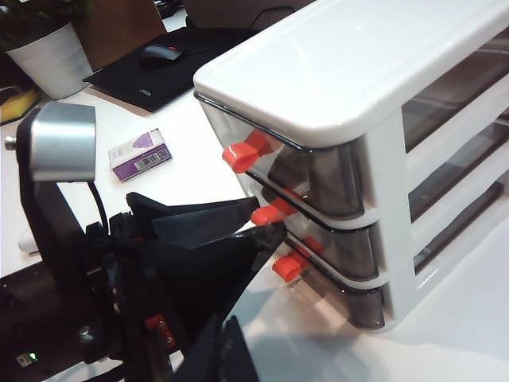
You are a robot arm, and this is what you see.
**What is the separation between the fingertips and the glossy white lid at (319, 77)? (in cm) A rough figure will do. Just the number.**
13

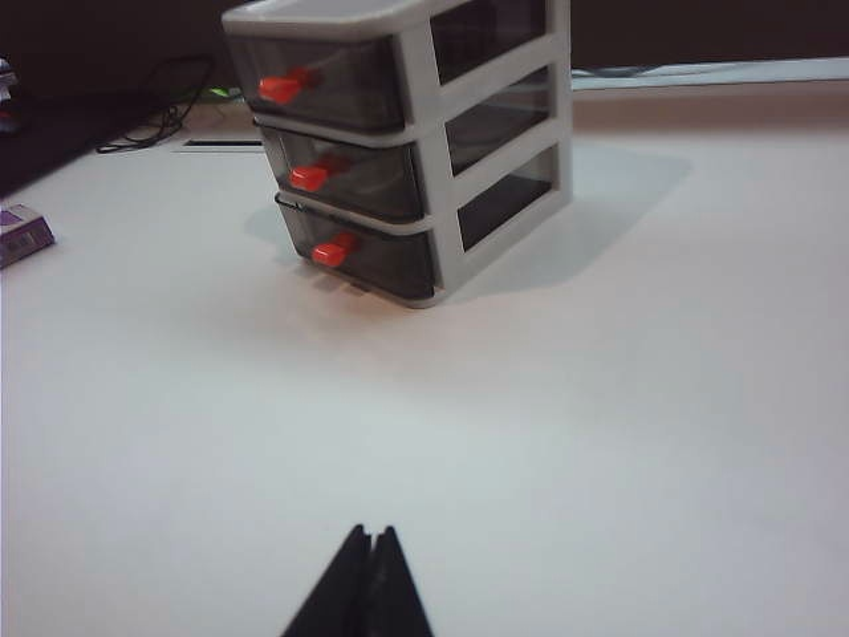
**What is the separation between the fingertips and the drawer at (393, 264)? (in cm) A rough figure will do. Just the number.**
26

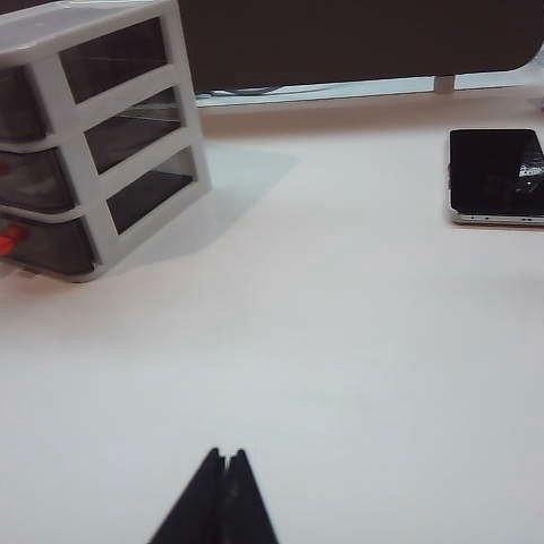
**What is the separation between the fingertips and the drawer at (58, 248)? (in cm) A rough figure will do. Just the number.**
30

